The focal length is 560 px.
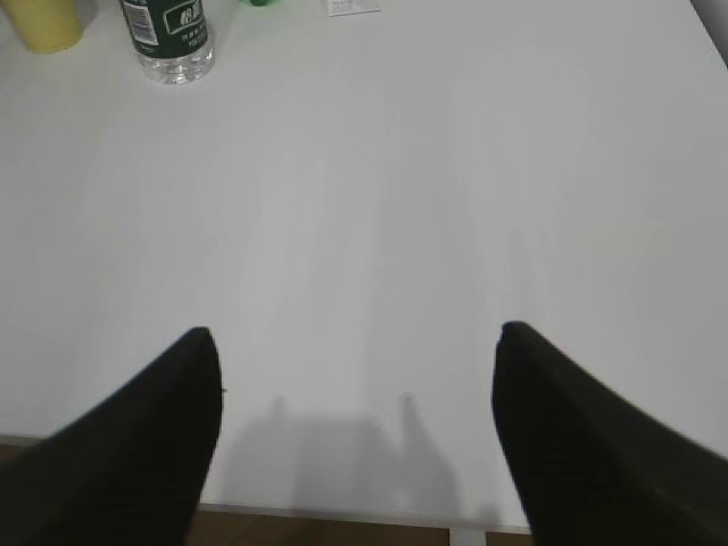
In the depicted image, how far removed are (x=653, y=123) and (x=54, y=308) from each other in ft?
1.388

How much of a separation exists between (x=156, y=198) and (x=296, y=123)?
0.376 ft

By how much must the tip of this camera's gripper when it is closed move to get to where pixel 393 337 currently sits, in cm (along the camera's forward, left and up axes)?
(19.4, -1.6, -2.3)

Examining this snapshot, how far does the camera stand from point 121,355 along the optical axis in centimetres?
30.6

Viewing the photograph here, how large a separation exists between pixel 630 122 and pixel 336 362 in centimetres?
28.8

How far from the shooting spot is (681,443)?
0.076 meters

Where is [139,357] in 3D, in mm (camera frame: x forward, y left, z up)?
(306, 124, -57)

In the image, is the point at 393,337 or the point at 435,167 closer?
the point at 393,337

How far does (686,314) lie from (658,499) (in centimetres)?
30.5

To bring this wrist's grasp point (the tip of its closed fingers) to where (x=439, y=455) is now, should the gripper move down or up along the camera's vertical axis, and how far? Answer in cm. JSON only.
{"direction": "down", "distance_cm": 7.5}

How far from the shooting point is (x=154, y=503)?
0.086m

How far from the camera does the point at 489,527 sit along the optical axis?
26.0cm

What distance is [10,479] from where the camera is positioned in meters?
0.068

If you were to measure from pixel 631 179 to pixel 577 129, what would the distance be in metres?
0.056

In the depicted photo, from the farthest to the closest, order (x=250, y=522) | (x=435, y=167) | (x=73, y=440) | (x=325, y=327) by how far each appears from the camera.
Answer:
(x=435, y=167)
(x=325, y=327)
(x=250, y=522)
(x=73, y=440)

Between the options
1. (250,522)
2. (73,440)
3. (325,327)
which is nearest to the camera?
(73,440)

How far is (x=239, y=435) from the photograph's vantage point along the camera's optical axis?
283 millimetres

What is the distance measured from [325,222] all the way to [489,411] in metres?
0.153

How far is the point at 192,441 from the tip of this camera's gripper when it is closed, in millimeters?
37

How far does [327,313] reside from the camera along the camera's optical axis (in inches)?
12.71

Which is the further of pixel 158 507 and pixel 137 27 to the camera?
pixel 137 27

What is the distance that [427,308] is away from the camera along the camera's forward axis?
0.325m

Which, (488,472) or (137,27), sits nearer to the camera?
(488,472)

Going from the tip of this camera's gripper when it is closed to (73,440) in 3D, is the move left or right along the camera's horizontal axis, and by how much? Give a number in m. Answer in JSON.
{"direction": "left", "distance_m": 0.039}

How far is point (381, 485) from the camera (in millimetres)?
270

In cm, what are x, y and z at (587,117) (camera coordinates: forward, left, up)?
(42.1, -16.6, 10.1)

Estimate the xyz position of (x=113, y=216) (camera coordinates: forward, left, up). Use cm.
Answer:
(36.2, 16.3, 2.3)
